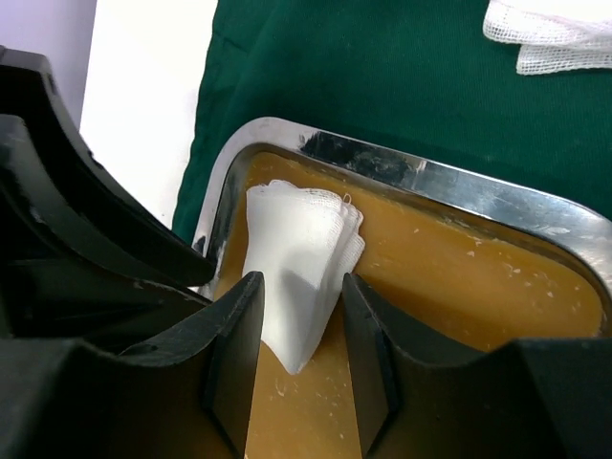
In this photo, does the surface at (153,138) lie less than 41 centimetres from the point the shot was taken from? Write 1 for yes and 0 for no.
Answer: 1
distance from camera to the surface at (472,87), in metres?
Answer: 0.124 metres.
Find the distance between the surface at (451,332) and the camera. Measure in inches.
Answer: 5.0 inches.
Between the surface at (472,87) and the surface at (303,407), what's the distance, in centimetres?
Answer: 14.7 centimetres.
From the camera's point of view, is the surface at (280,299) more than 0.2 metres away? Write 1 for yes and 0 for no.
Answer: 0
